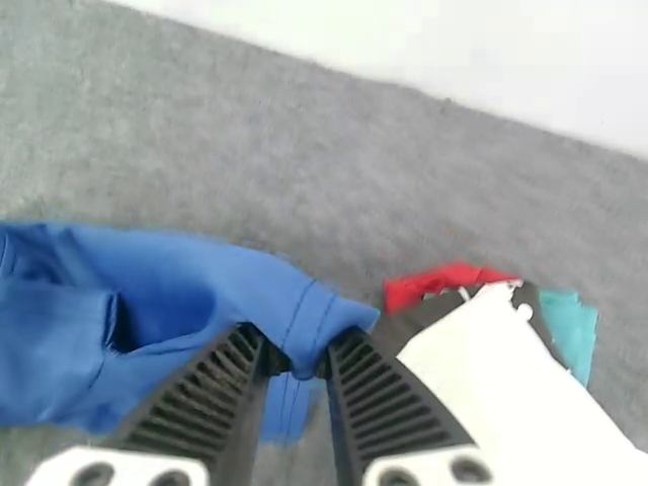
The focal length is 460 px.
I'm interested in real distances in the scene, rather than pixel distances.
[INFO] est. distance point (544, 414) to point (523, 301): 0.080 m
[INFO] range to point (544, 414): 0.298 m
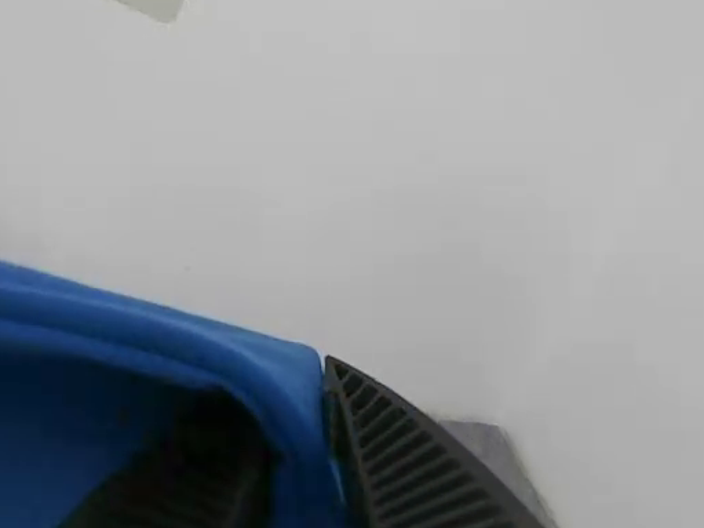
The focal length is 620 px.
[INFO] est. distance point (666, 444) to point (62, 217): 0.640 m
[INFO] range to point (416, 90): 0.579 m
